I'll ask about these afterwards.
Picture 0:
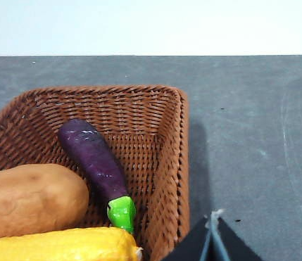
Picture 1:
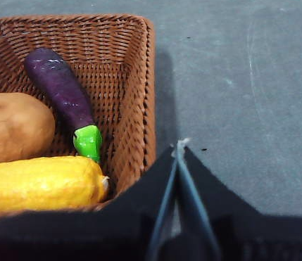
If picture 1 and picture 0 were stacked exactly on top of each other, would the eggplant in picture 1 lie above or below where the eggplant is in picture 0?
above

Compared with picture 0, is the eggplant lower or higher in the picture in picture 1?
higher

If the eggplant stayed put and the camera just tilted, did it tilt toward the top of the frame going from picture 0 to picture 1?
no

